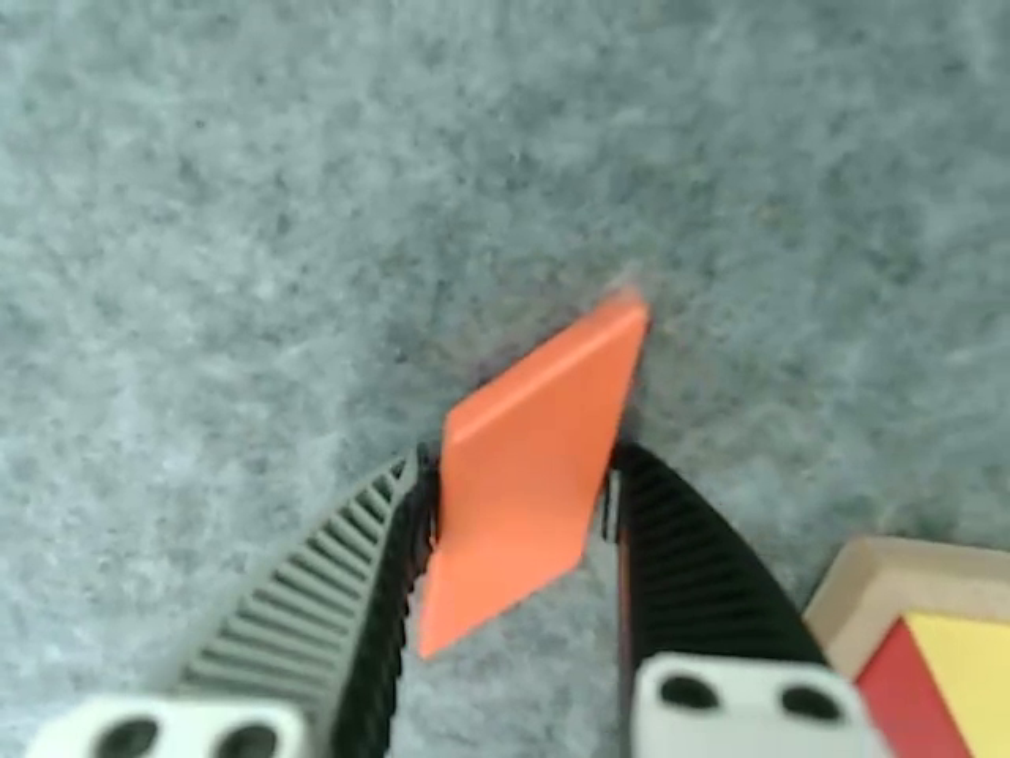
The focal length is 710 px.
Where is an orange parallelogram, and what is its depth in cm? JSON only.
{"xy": [537, 417], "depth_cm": 10.6}
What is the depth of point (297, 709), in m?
0.073
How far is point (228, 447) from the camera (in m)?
0.114
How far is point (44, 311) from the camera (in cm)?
10.4
